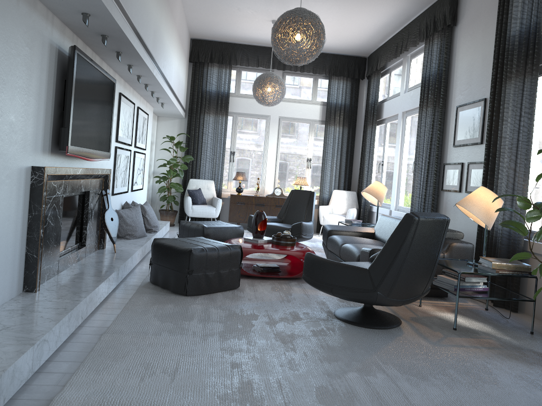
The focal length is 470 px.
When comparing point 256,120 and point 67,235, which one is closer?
point 67,235

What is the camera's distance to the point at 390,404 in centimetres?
206

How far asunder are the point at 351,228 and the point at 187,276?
267cm

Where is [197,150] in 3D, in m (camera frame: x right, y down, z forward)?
(-1.32, -0.60, 8.37)

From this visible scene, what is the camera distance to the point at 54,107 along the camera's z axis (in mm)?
3113

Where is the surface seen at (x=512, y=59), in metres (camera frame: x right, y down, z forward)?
(2.16, -1.12, 4.20)

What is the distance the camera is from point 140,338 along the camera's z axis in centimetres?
262

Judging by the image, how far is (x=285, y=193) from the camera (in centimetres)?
866

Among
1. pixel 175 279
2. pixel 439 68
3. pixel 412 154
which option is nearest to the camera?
pixel 175 279

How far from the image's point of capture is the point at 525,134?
12.9ft

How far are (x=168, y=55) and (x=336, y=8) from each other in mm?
2402

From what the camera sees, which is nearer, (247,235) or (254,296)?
(254,296)

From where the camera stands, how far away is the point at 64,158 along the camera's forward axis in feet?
11.1

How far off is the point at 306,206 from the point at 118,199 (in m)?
2.42

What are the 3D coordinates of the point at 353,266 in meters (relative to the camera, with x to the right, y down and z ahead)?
(0.54, 0.54, 3.06)

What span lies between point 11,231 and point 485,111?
430cm

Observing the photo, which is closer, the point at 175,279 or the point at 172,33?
the point at 175,279

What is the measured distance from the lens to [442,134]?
5.54 m

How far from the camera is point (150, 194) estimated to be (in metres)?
8.27

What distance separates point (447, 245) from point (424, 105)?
2468mm

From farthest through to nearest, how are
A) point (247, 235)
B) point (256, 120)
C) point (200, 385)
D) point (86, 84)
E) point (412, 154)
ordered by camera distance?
point (256, 120)
point (247, 235)
point (412, 154)
point (86, 84)
point (200, 385)

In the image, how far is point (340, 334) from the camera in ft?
9.70

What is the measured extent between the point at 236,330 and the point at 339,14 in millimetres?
5033
